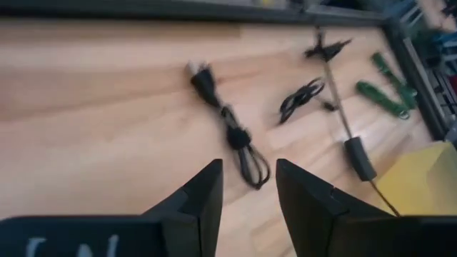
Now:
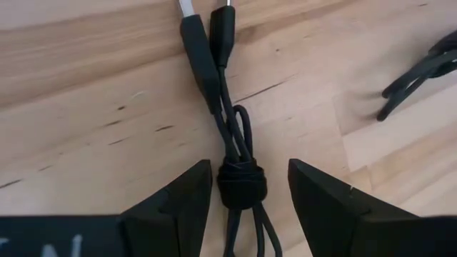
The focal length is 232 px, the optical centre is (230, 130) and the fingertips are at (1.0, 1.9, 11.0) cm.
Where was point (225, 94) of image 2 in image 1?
[218, 102]
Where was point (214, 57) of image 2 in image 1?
[209, 87]
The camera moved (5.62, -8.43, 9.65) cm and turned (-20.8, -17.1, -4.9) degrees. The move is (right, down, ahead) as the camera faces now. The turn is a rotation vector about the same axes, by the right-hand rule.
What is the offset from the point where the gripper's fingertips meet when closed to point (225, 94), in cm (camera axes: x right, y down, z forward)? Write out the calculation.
Same point in image 1: (218, 102)
Lens distortion: small
Corrected for the turn = (218, 102) rotated by (20.8, 17.1, 4.9) degrees = (299, 7)
Parallax in y = 7 - 94 = -87 px
Pixels from centre = 7 - 130 = -123 px
Depth = (focal length * move down - pixels from centre * move ahead) / parallax = (232 * (-8.43) - (-123) * 9.65) / (-87) = (-1955.76 - (-1186.95)) / (-87) = -768.81 / (-87) = 8.8 cm
Right of the camera = (x - centre x) * depth / focal length = (225 - 230) * 8.8 / 232 = -0.2 cm
Down from the camera = (y - centre y) * depth / focal length = (94 - 130) * 8.8 / 232 = -1.4 cm
Offset = (right, down, depth) - fingertips = (-0.2, -1.4, 8.8) - (1.0, 1.9, 11.0) = (-1.2, -3.3, -2.2) cm
Is that point where the fingertips would close? no
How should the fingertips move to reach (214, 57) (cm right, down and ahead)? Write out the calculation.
Same point in image 1: (209, 87)
Lens distortion: small
Corrected for the turn = (209, 87) rotated by (20.8, 17.1, 4.9) degrees = (291, -13)
Parallax in x = 291 - 214 = 77 px
Pixels from centre = 291 - 230 = 61 px
Depth = (focal length * move right - pixels from centre * move ahead) / parallax = (232 * 5.62 - 61 * 9.65) / 77 = (1303.84 - 588.65) / 77 = 715.19 / 77 = 9.3 cm
Right of the camera = (x - centre x) * depth / focal length = (214 - 230) * 9.3 / 232 = -0.6 cm
Down from the camera = (y - centre y) * depth / focal length = (57 - 130) * 9.3 / 232 = -2.9 cm
Offset = (right, down, depth) - fingertips = (-0.6, -2.9, 9.3) - (1.0, 1.9, 11.0) = (-1.6, -4.8, -1.7) cm
Is that point where the fingertips would close? no
